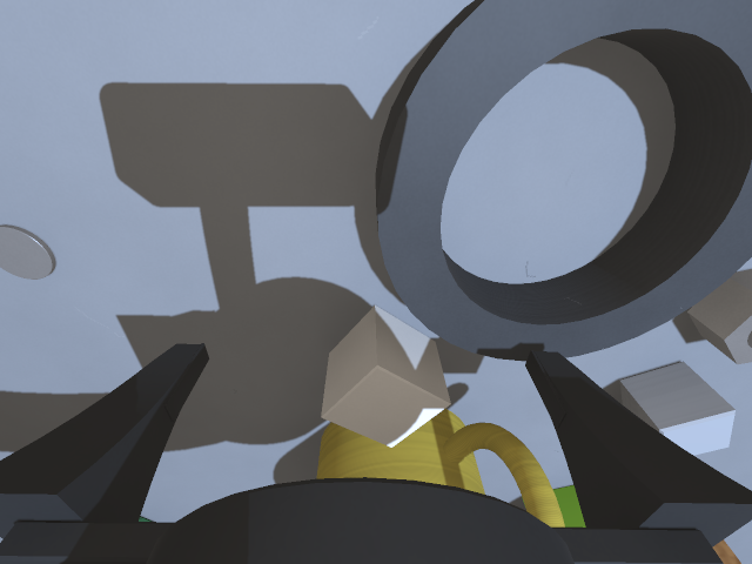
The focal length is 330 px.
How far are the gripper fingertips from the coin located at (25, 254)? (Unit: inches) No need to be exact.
approx. 5 inches
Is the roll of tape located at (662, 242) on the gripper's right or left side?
right
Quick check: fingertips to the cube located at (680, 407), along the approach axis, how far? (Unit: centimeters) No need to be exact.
approx. 1 centimeter
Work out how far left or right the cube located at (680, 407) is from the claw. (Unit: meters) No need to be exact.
right 0.13 meters
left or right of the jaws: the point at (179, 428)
left
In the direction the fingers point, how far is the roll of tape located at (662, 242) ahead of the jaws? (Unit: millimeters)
approx. 17 millimeters
